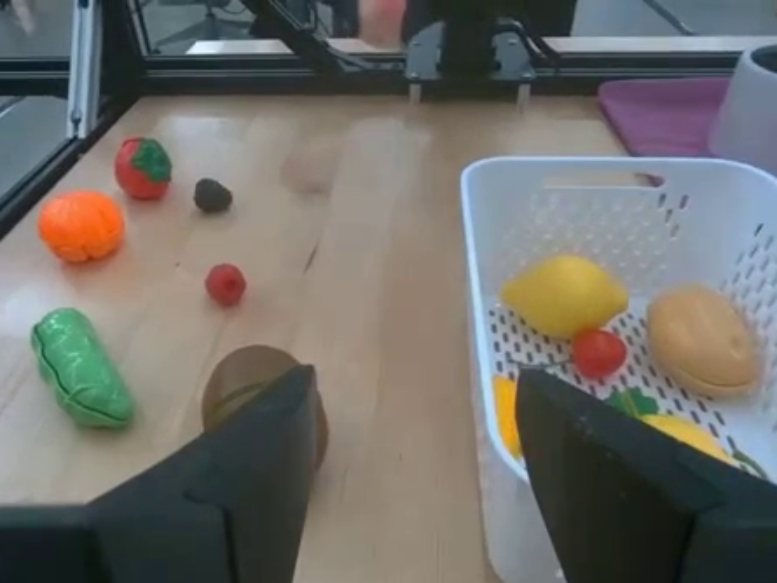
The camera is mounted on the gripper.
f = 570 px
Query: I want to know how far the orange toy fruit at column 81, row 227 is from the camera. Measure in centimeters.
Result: 36.7
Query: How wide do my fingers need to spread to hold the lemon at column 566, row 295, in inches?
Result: 1.8
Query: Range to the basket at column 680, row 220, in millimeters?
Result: 298
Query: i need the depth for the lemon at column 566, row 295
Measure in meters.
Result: 0.290
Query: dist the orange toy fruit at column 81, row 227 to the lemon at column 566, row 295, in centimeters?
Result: 30.2
